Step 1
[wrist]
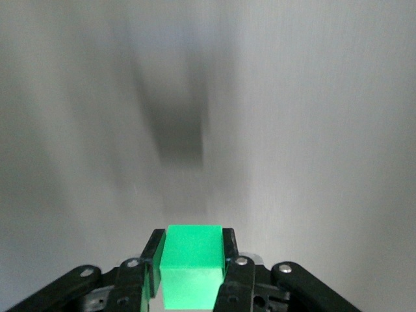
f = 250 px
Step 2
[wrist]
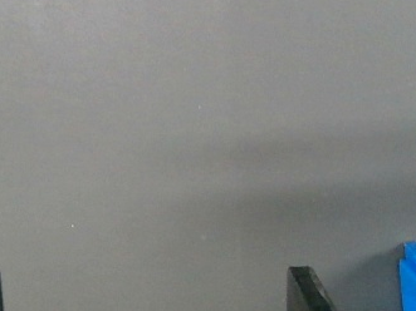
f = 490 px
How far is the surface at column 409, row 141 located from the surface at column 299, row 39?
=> 18.2 centimetres
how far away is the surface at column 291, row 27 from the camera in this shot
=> 55.6 centimetres
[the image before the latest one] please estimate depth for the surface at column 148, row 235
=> 25.0 centimetres
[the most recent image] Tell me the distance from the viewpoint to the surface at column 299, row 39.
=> 56.0 centimetres
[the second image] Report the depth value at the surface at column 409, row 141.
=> 59.8 centimetres
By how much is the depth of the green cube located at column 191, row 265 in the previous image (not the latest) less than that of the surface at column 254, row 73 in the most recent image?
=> 43.7 centimetres
